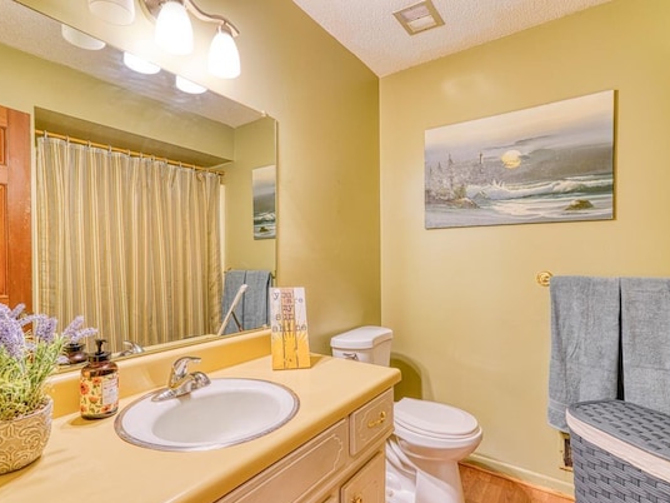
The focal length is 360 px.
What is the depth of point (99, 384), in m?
0.89
